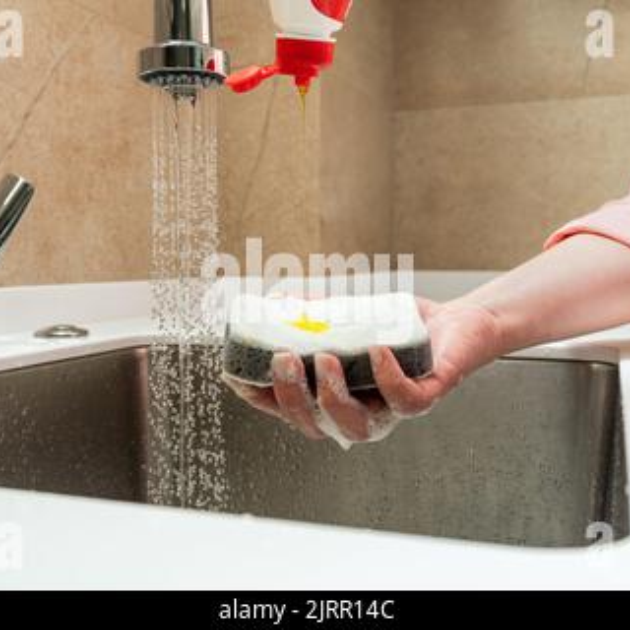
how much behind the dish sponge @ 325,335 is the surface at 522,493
roughly 28.3 cm
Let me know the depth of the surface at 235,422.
roughly 123.6 cm
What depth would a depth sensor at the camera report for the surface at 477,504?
roughly 119.2 cm
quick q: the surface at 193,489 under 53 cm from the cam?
no
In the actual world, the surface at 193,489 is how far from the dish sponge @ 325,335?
roughly 37.0 cm
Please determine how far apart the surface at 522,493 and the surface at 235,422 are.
roughly 26.7 cm
